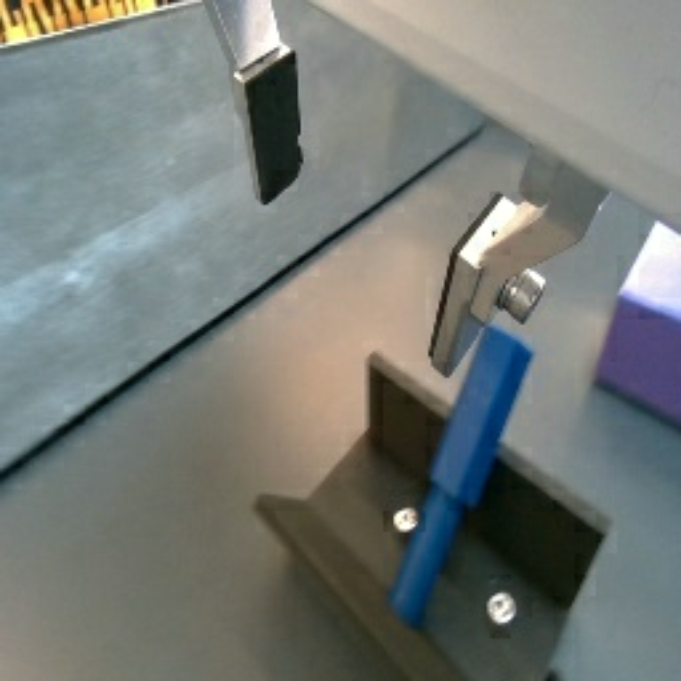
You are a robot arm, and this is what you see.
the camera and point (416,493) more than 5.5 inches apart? Yes
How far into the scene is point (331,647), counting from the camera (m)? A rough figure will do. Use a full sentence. The distance between the lens and point (331,647) is 0.18 metres.
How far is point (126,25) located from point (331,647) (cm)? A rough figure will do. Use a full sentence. The distance from point (126,25) to point (331,647) is 38 centimetres.
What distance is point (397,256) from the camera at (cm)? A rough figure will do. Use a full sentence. In camera coordinates, point (397,256) has a depth of 38 centimetres.
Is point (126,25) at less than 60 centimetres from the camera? Yes
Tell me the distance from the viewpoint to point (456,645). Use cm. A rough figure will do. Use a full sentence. Along the camera's viewing axis, point (456,645) is 17 centimetres out.
